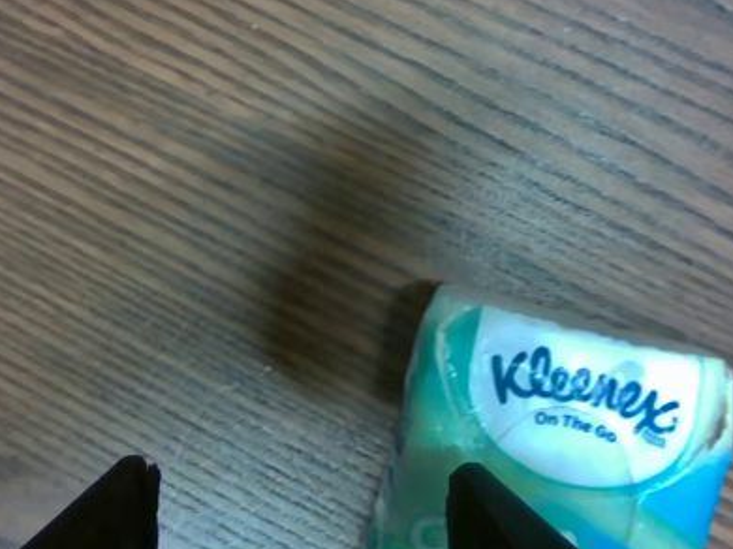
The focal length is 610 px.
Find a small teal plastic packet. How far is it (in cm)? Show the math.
Pixel: (589, 410)
Opposite edges: (396, 445), (709, 527)
Size in the image = √((709 - 396)² + (527 - 445)²) = 324 px
Physical size ≈ 5.0 cm
Distance from the camera = focal length · physical size / size in the image = 610 · 5.0 / 324 = 9.4 cm
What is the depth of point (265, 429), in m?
0.13
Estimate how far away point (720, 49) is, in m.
0.12
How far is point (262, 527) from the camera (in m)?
0.14
